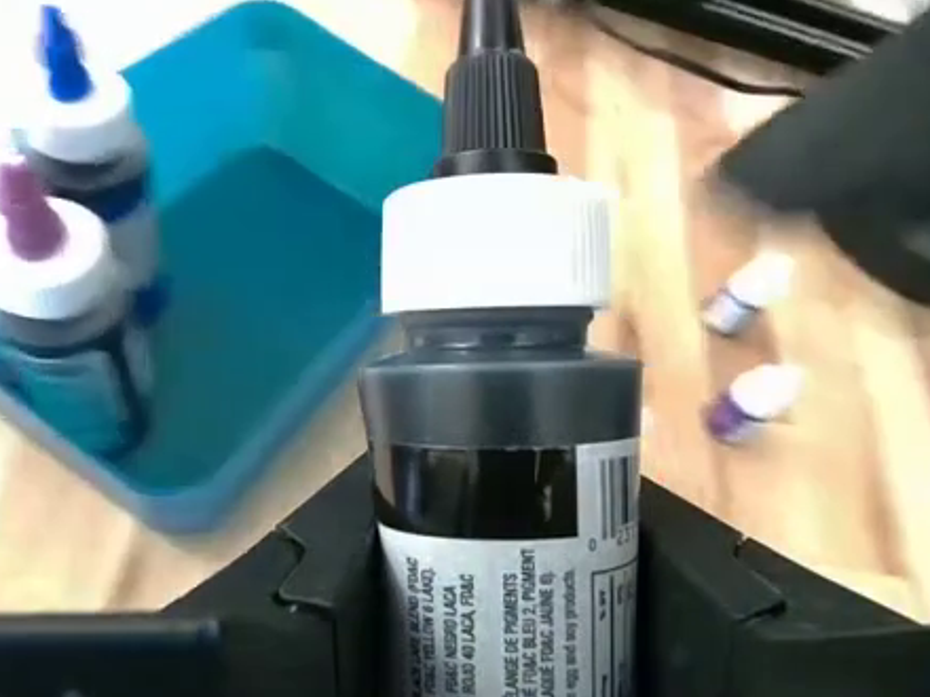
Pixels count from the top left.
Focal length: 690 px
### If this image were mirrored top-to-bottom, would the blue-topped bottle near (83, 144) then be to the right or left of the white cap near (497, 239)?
left

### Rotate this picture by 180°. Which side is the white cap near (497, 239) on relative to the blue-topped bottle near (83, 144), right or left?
left

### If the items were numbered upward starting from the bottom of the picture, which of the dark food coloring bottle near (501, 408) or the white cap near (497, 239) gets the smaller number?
the dark food coloring bottle

